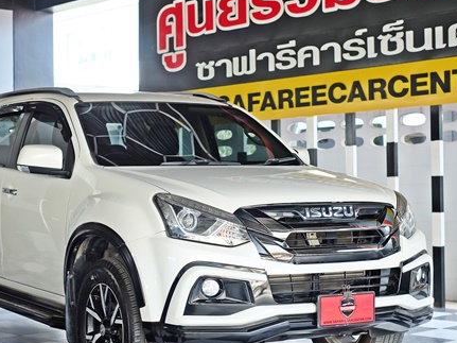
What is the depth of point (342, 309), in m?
4.83
